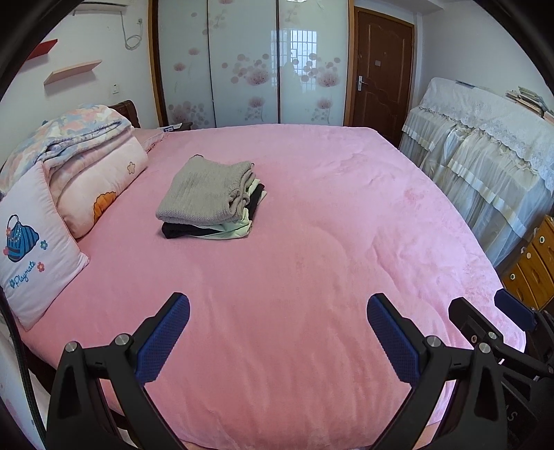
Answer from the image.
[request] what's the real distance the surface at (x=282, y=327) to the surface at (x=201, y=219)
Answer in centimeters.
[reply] 34.6 cm.
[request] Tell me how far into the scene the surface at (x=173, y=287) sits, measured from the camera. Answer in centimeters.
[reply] 44.7 cm.
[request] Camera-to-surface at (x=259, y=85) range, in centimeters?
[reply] 179.2 cm.
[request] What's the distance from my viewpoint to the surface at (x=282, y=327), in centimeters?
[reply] 38.2 cm.
